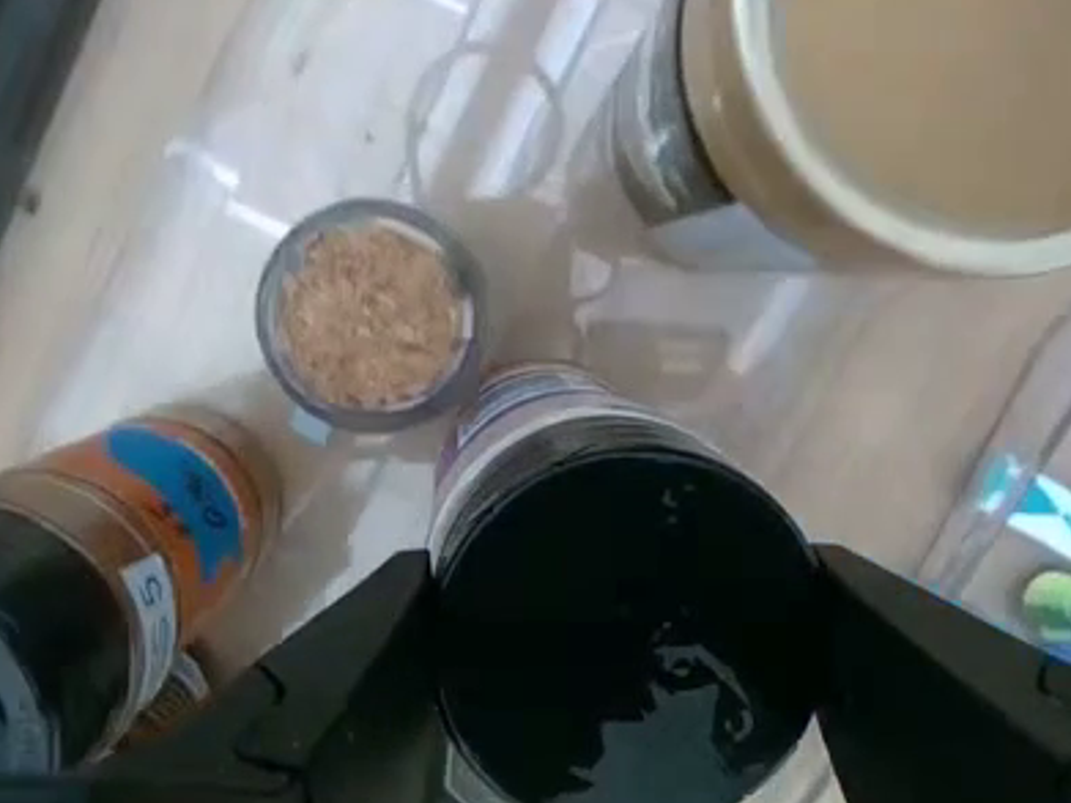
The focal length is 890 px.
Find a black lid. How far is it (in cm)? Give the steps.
Position in the image: (620, 639)
Endpoints: (445, 641), (809, 641)
Span in the image = 809 − 445 = 364 px
Actual span ≈ 3.7 cm
Depth = focal length × actual span / span in the image = 890 × 3.7 / 364 = 9.0 cm
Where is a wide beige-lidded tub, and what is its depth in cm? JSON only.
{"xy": [962, 69], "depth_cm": 8.8}
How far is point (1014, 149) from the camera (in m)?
0.089
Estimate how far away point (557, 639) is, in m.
0.090
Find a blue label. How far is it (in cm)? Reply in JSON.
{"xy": [179, 489], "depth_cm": 15.7}
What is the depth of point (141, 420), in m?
0.177
